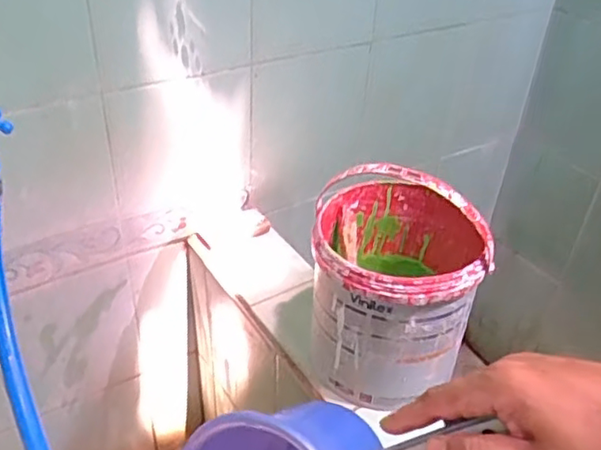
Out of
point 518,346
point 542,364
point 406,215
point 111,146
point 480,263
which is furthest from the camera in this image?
point 518,346

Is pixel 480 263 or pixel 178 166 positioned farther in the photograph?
pixel 178 166

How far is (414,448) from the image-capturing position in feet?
1.205

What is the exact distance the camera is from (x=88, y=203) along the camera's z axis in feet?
2.756

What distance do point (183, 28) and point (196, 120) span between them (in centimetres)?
13.3

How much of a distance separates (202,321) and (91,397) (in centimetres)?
23.1

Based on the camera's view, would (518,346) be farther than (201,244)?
Yes

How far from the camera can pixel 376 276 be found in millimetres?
583

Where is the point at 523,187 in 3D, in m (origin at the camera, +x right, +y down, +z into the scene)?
(0.502, -0.085, 1.395)

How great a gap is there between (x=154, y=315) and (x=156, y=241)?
16.9 centimetres

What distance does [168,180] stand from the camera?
0.897 m

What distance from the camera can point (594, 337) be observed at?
4.708ft

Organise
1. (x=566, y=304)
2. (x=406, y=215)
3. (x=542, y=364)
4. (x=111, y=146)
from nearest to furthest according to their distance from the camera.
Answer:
1. (x=542, y=364)
2. (x=406, y=215)
3. (x=111, y=146)
4. (x=566, y=304)

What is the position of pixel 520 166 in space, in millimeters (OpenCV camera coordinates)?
(483, -129, 1357)

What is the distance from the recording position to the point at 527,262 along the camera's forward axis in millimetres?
1329

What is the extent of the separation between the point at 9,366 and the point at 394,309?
1.149 feet

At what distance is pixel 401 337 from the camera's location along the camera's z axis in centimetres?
62.4

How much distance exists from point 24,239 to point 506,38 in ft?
2.963

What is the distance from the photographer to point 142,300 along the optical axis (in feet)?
3.297

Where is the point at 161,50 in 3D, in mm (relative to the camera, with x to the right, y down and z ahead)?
(-181, -228, 805)

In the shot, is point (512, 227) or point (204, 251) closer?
point (204, 251)

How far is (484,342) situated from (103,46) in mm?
1156

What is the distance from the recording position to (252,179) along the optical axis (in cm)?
98.5
